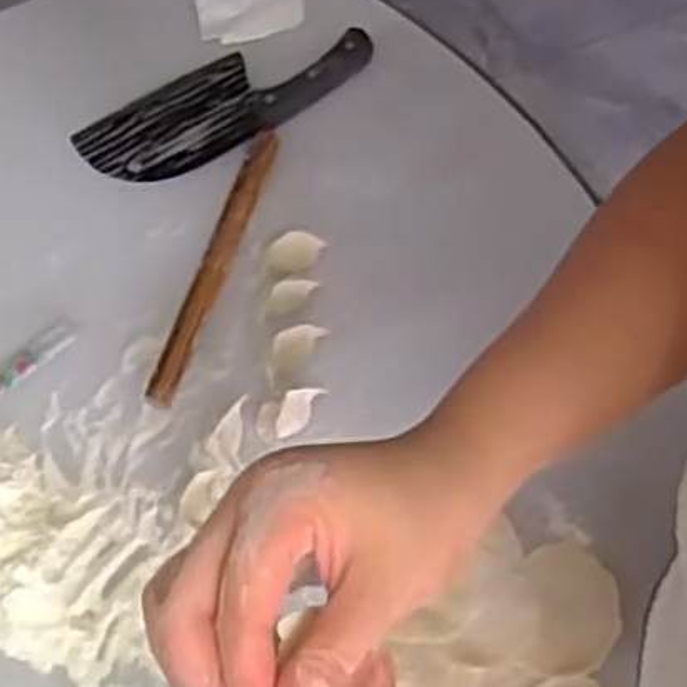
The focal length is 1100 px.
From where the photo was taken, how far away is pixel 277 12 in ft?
3.092

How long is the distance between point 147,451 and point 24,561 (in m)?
0.110

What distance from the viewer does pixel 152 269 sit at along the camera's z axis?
33.44 inches

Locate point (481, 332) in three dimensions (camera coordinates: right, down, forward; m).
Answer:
(0.104, -0.009, 0.827)

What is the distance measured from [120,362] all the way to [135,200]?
0.449 ft

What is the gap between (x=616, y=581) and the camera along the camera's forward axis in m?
0.729

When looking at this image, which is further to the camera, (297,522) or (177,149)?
(177,149)

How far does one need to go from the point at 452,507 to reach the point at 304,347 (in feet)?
1.408

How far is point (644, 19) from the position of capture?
1.923 metres

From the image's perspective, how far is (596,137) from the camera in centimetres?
174.0

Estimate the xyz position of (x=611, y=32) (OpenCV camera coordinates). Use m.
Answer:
(0.478, -0.555, 1.916)

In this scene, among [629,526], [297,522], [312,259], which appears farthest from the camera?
[312,259]

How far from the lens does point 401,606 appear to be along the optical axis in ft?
1.198

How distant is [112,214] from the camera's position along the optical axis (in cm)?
86.6

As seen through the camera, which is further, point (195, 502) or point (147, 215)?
point (147, 215)

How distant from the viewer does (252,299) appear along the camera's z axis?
2.714ft

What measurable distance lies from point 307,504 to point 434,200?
542 mm

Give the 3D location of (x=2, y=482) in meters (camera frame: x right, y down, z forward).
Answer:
(-0.237, 0.096, 0.776)

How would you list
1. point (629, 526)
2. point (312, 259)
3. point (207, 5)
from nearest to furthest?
point (629, 526) → point (312, 259) → point (207, 5)

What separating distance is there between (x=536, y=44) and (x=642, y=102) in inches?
8.68

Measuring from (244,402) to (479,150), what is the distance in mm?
290

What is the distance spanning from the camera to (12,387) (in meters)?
0.801

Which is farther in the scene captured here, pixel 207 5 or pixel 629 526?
pixel 207 5
